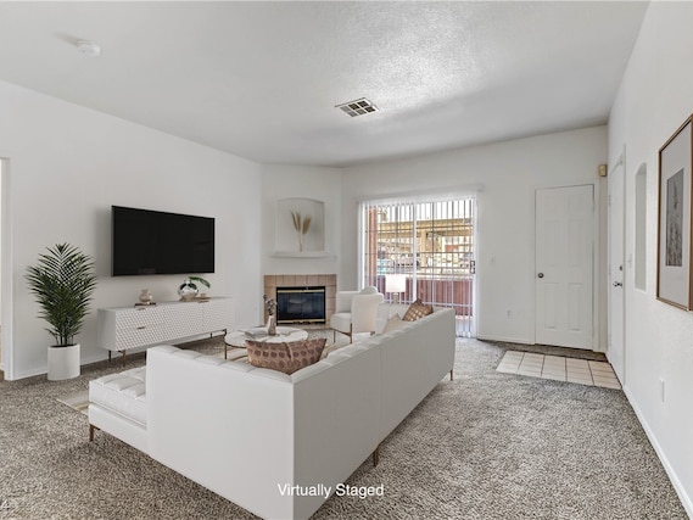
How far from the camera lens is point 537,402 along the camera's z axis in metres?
3.00

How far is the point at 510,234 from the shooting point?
516cm

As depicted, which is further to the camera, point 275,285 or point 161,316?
point 275,285

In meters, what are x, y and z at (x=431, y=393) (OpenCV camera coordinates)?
(0.72, 1.14, 3.15)

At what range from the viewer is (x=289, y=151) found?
5534mm

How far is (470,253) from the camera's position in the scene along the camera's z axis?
5519 mm

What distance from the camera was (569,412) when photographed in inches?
111

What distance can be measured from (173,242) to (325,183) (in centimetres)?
289

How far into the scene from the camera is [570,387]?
3.36m

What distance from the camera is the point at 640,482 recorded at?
6.44ft

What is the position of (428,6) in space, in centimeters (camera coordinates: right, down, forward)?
(51, -160, 233)

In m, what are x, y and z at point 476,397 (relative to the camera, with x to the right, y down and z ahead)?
(1.07, 1.14, 3.08)

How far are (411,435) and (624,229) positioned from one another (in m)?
2.65

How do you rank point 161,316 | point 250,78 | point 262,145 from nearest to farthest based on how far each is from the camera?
point 250,78
point 161,316
point 262,145

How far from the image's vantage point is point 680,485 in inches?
72.4

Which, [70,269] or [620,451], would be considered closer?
[620,451]

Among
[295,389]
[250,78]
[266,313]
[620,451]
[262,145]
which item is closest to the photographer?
[295,389]

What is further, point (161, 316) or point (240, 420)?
point (161, 316)

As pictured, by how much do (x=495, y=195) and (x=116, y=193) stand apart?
490 centimetres

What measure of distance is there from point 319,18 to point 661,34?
6.66 feet

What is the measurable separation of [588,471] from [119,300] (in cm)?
454

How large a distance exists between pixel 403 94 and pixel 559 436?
310 centimetres

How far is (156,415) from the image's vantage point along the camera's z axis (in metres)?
1.79
